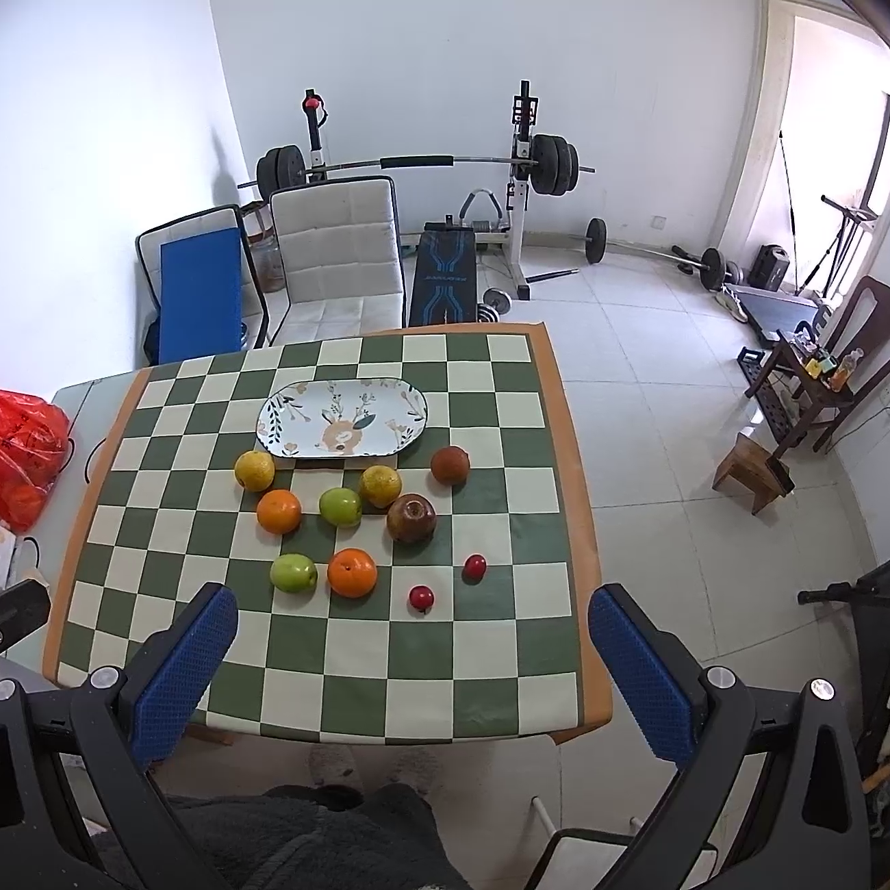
Longest visible extent of the oval deer-pattern plate? Answer in cm. No need to be exact.
28
What depth would a depth sensor at the camera report for the oval deer-pattern plate? Answer in cm. No need to be exact.
68
